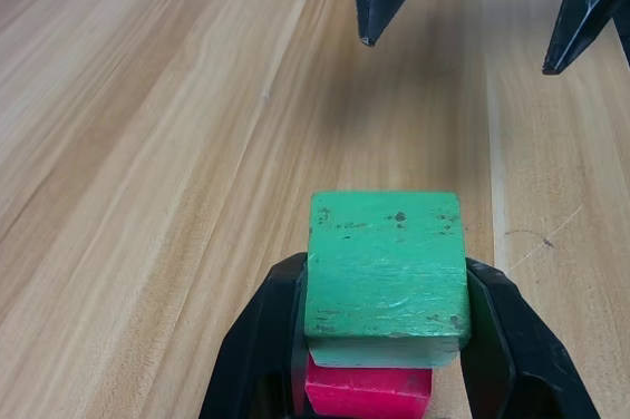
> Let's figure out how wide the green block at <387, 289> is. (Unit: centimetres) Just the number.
3.8
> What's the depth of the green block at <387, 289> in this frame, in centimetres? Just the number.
10.5
